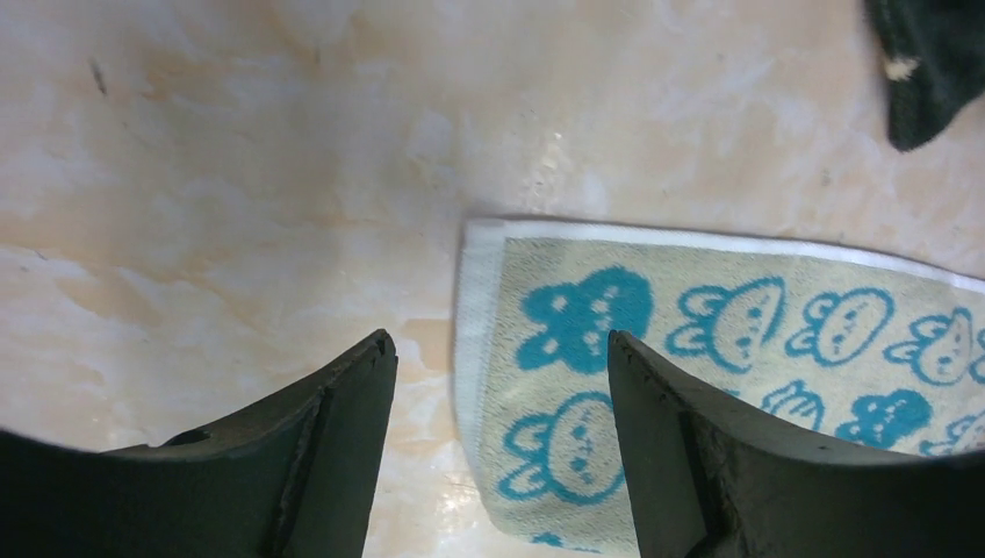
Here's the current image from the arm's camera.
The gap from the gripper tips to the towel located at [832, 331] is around 21.2 cm.
